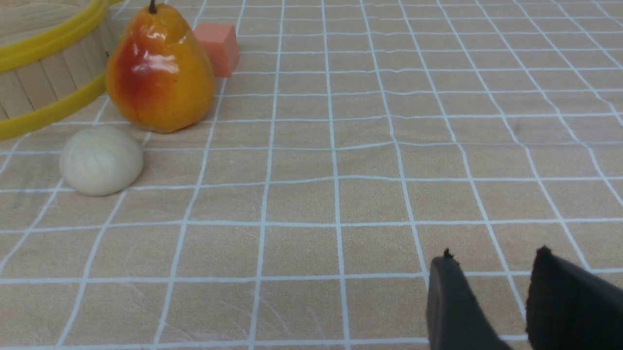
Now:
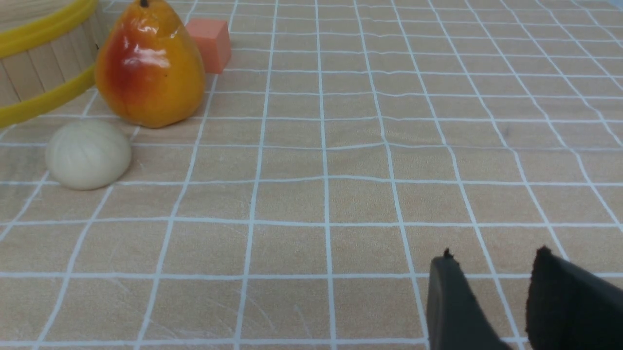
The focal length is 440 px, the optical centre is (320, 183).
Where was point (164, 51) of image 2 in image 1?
[173, 57]
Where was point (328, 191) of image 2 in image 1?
[338, 192]
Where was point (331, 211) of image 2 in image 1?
[341, 212]
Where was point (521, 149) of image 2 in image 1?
[532, 145]
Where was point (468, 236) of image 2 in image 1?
[481, 234]
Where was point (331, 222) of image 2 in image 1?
[342, 223]
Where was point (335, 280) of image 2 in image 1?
[347, 280]
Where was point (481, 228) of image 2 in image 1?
[493, 225]
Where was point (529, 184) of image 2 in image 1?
[541, 180]
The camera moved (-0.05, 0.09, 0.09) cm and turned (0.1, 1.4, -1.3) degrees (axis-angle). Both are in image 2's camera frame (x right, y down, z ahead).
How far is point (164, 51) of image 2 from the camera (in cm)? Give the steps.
In image 1: (173, 57)
Lens distortion: small
Corrected for the turn = (173, 57) rotated by (-0.1, -1.4, 1.3) degrees = (164, 53)
Shift in y = 53 − 51 = 2 px, too small to triangulate
Depth by eye ≈ 30.5 cm
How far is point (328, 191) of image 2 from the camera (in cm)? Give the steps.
In image 1: (338, 192)
Lens distortion: small
Corrected for the turn = (338, 192) rotated by (-0.1, -1.4, 1.3) degrees = (327, 193)
Shift in y = 193 − 191 = 2 px, too small to triangulate
Depth by eye ≈ 29.7 cm
